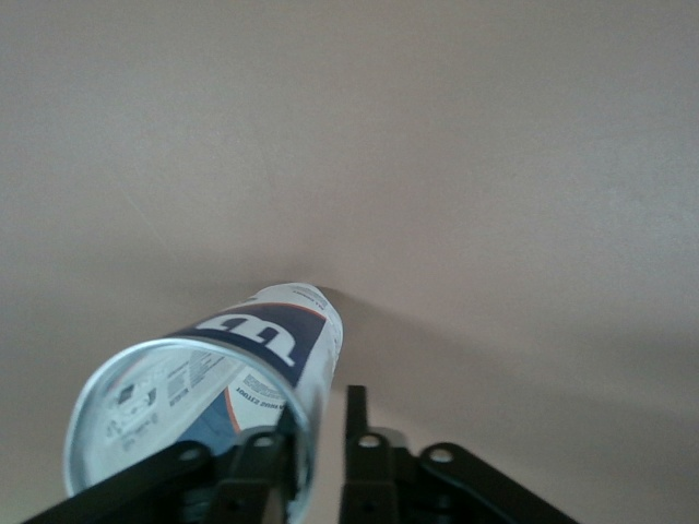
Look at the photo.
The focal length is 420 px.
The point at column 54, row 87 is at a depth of 0.35 metres.
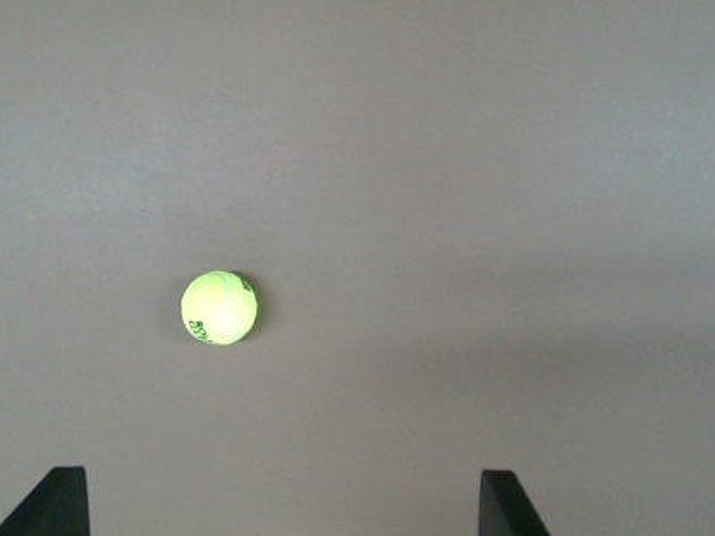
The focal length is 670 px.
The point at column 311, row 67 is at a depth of 0.63 metres.
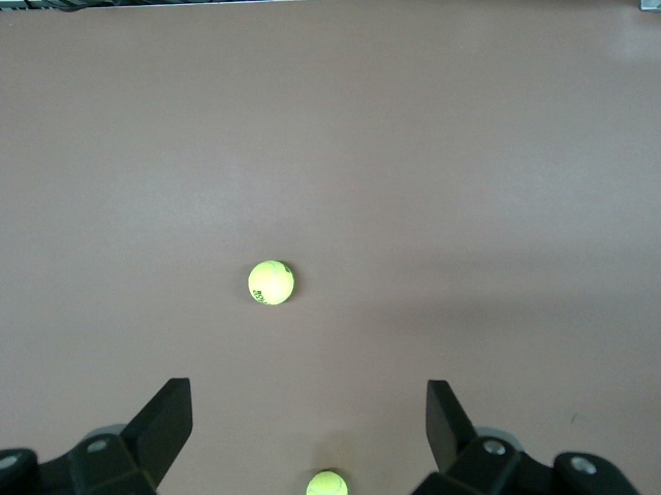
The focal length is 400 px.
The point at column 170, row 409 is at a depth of 0.13 metres.
